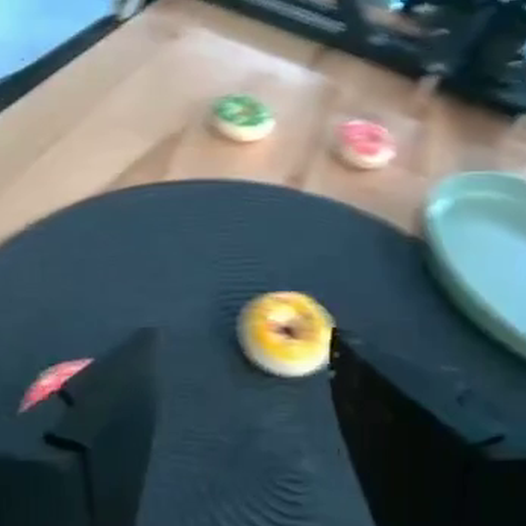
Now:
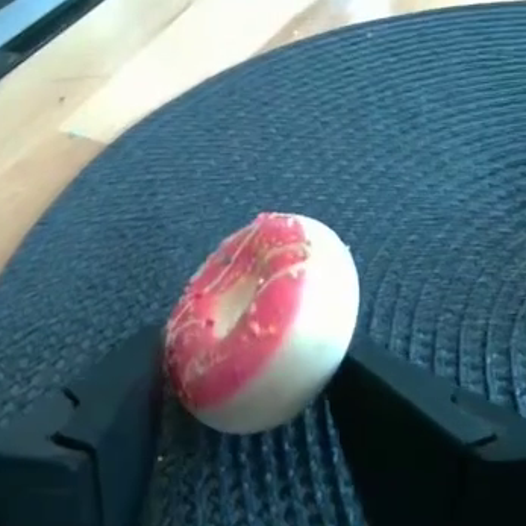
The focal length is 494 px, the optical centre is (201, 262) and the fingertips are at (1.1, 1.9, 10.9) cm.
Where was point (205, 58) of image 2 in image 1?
[69, 184]
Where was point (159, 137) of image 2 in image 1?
[21, 251]
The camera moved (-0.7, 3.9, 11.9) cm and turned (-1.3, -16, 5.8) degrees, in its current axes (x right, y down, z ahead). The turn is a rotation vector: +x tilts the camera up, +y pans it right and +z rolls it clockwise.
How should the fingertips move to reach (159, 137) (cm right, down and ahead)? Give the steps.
Same point in image 1: (21, 251)
Lens distortion: small
Without the rotation = (21, 251) rotated by (1.3, 16, -5.8) degrees = (165, 251)
Disparity in y = 251 − 137 = 114 px
Pixels from centre = 251 − 262 = -11 px
Depth = (focal length × move down − pixels from centre × move ahead) ÷ disparity = (494 × 3.9 − (-11) × 11.9) ÷ 114 = (1926.6 − (-130.9)) ÷ 114 = 2057.5 ÷ 114 = 18.0 cm
Right of the camera = (x − centre x) × depth ÷ focal length = (159 − 201) × 18.0 ÷ 494 = -1.5 cm
Down from the camera = (y − centre y) × depth ÷ focal length = (137 − 262) × 18.0 ÷ 494 = -4.6 cm
From the fingertips = (right, down, depth) − fingertips = (-1.5, -4.6, 18.0) − (1.1, 1.9, 10.9) = (-2.6, -6.5, 7.1) cm
Is that point where the fingertips would close? no
